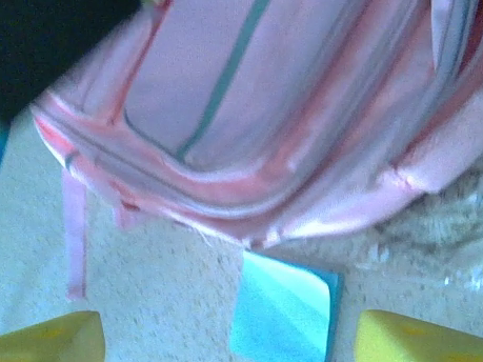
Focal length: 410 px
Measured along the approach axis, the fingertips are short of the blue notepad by 15 cm.
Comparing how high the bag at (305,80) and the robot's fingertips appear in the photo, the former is higher.
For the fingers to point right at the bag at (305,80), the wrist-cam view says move up.
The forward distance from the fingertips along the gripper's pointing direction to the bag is 18 cm.
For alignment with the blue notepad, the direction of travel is right.
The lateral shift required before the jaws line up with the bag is 5 cm to the right.
